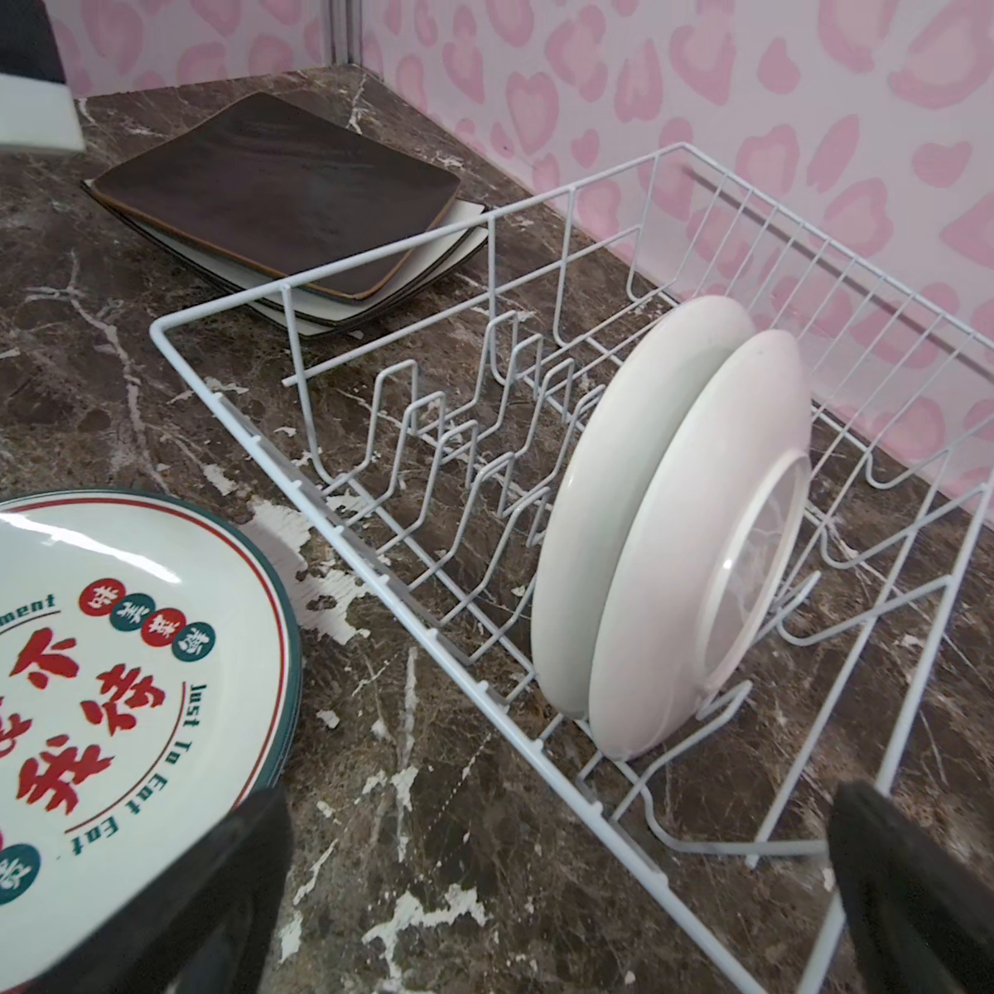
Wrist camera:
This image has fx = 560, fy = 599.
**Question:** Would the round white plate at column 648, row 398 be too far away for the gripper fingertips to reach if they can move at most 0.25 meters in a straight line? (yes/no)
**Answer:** No.

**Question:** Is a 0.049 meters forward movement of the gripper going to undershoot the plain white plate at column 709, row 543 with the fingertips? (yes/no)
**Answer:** Yes.

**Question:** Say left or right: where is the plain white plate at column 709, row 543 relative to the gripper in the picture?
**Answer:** Right.

